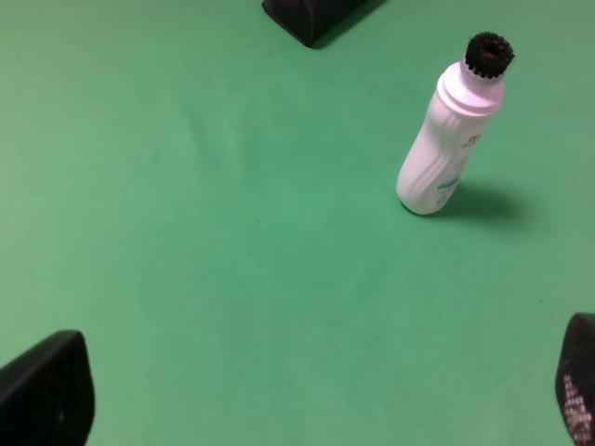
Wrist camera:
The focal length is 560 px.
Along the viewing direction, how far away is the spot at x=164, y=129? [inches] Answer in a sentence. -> In camera coordinates, the spot at x=164, y=129 has a depth of 18.0 inches.
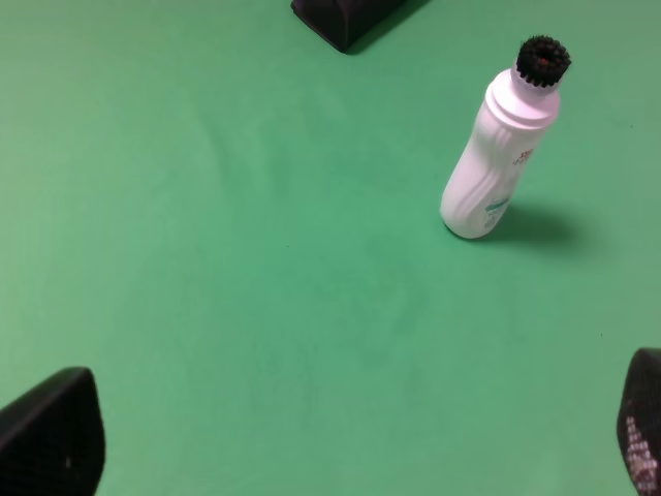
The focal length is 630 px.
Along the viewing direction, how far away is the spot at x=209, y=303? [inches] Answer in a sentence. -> In camera coordinates, the spot at x=209, y=303 has a depth of 15.4 inches.
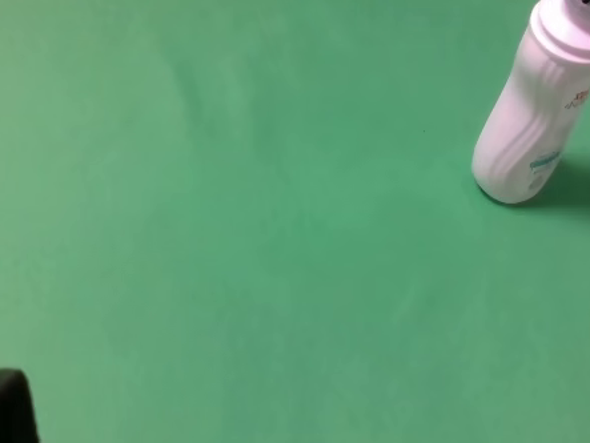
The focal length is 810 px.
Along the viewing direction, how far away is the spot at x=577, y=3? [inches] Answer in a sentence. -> In camera coordinates, the spot at x=577, y=3 has a depth of 12.0 inches.
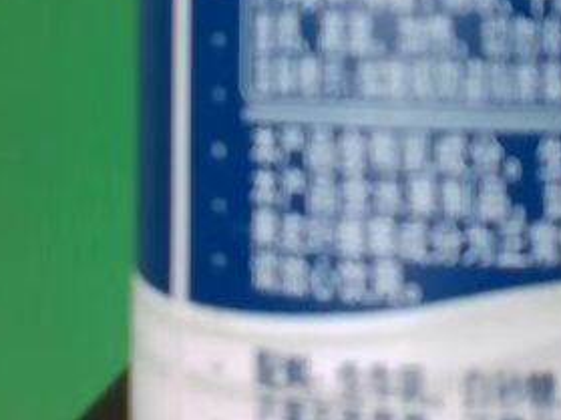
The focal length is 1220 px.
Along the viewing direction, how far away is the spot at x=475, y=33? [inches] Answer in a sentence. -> In camera coordinates, the spot at x=475, y=33 has a depth of 2.7 inches.
